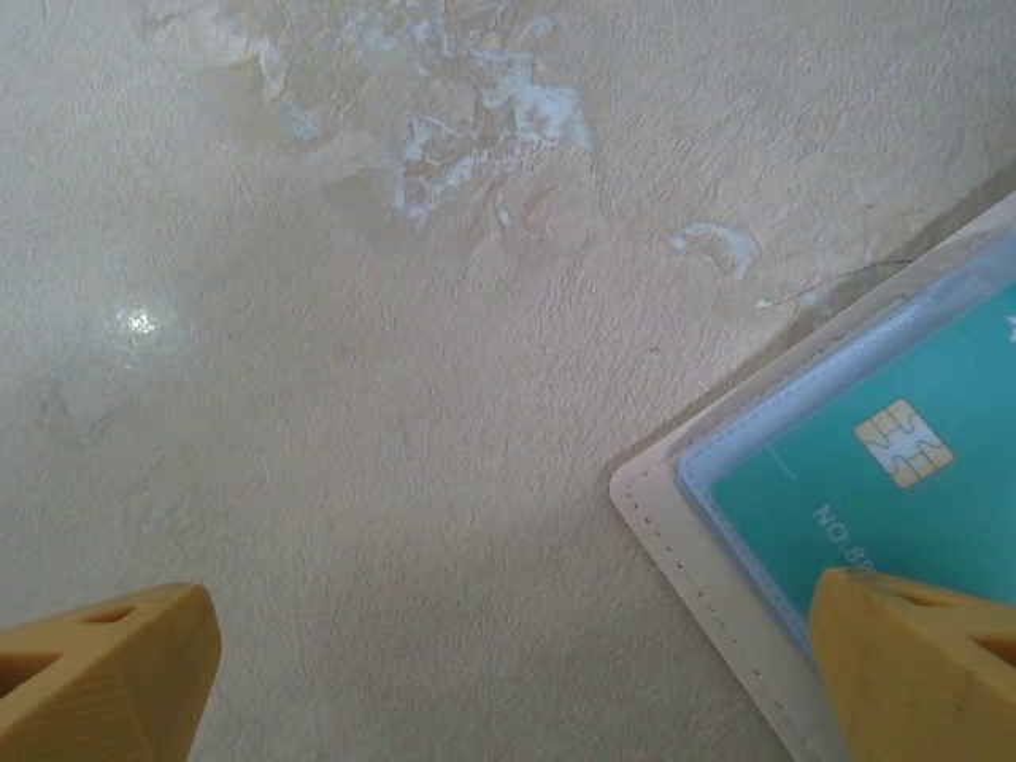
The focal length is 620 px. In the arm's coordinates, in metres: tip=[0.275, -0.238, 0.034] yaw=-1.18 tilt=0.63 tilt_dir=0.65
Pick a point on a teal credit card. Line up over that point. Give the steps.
Teal credit card: pixel (894, 480)
Going straight down, the gripper lands at: (525, 580)
Error right in the image ≈ 0.058 m
Error up in the image ≈ 0.018 m
Image right, in the arm's axes = (cos(yaw), sin(yaw)) = (cos(-1.18), sin(-1.18)) = (0.381, -0.925)
Image up, in the arm's axes = (-sin(yaw), cos(yaw)) = (0.925, 0.381)
Move = error right × image right + error up × image up = 0.058 × (0.381, -0.925) + 0.018 × (0.925, 0.381) = (0.039, -0.047) m
New position = tip + move = (0.275, -0.238) + (0.039, -0.047) = (0.314, -0.285) m
Distance to move = √(0.039² + (-0.047)²) = 0.061 m
Lined up to begin with (within 0.02 m)? 0.061 ≥ 0.02, so no
